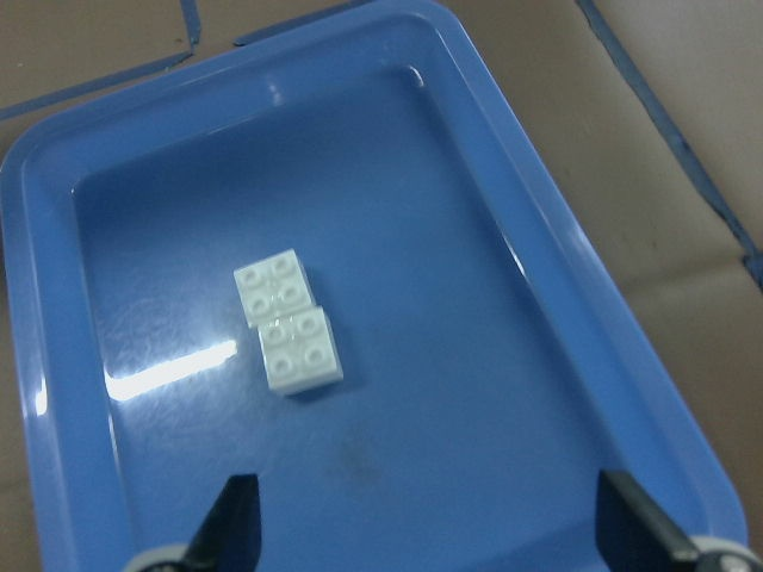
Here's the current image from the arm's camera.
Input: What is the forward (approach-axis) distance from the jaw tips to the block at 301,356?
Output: Approximately 9.5 centimetres.
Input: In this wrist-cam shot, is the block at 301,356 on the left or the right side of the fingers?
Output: Left.
